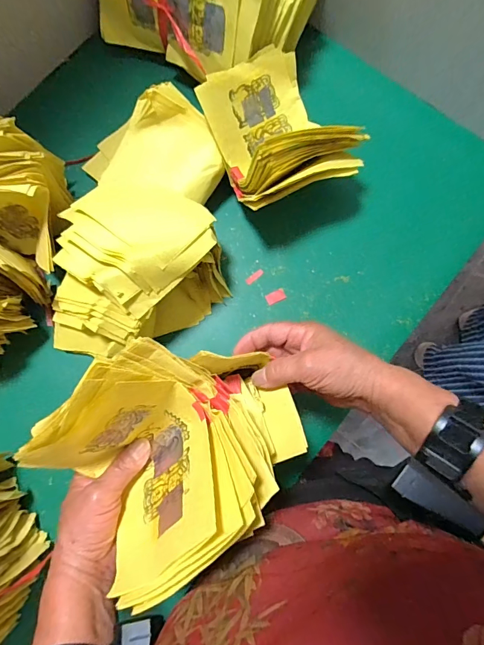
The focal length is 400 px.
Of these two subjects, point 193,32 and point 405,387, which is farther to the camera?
point 193,32

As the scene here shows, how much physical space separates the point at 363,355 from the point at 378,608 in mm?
208

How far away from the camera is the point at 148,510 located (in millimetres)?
336

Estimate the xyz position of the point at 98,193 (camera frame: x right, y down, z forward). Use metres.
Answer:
(-0.157, -0.142, 0.434)

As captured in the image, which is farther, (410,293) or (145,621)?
(410,293)

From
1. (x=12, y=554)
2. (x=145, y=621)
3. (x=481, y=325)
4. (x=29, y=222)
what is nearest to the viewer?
(x=145, y=621)

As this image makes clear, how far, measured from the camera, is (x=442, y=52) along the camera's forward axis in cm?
48.9

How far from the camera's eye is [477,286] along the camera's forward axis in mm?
1316

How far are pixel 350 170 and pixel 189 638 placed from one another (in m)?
0.434

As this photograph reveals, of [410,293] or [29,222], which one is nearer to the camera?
[29,222]

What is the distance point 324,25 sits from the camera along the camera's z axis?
545 millimetres

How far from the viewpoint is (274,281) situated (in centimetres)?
50.0

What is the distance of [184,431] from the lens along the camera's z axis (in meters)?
0.352

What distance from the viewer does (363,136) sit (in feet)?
1.424

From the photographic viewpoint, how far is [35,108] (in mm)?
575

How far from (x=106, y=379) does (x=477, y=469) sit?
11.23 inches

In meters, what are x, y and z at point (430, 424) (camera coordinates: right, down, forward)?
(0.149, 0.081, 0.314)

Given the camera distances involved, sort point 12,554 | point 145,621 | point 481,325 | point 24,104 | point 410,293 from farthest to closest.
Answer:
point 481,325 → point 24,104 → point 410,293 → point 12,554 → point 145,621

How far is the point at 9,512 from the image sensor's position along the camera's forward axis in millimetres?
424

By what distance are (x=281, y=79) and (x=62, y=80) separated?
326mm

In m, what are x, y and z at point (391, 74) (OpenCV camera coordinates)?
(0.207, -0.344, 0.549)

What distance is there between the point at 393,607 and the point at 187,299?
0.369m

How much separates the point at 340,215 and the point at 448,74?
0.715ft
